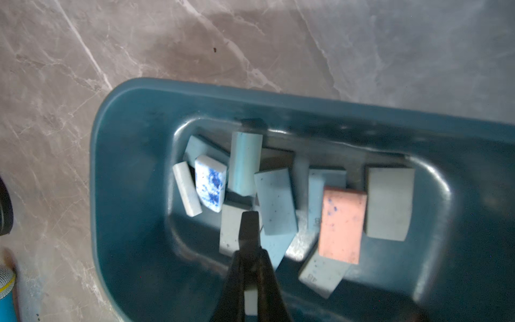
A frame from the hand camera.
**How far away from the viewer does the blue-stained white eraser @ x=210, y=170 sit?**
Close to 13.4 centimeters.

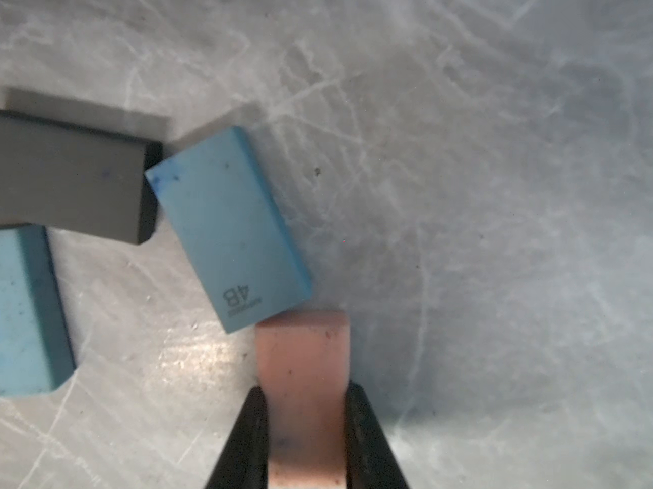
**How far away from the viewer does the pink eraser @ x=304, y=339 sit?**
Close to 8.7 centimeters.

